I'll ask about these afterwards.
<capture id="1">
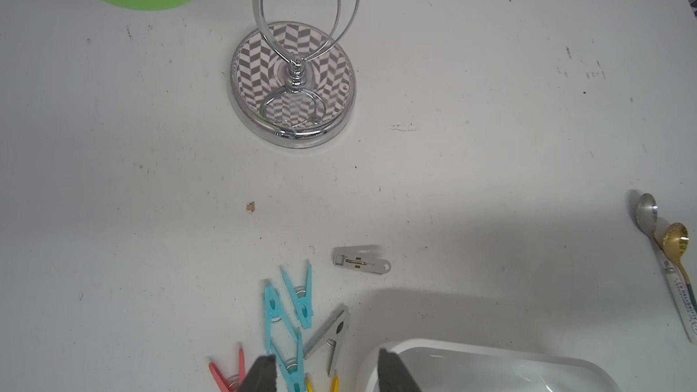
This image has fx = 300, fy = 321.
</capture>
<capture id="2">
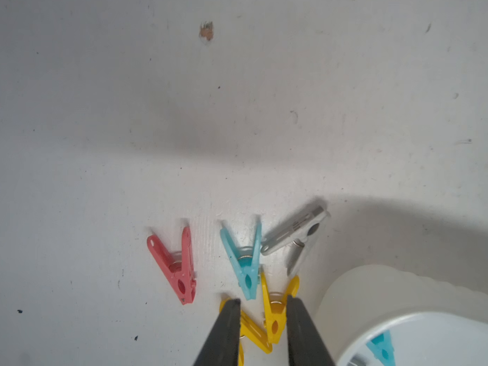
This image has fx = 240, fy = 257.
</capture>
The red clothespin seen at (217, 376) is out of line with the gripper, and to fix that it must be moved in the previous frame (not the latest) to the right.
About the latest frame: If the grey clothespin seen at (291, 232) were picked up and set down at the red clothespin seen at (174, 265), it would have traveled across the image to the left.
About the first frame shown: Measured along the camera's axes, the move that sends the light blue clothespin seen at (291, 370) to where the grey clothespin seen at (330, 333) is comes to 3.7cm to the right, 2.7cm up and 1.2cm forward.
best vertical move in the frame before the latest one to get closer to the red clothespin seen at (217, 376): down
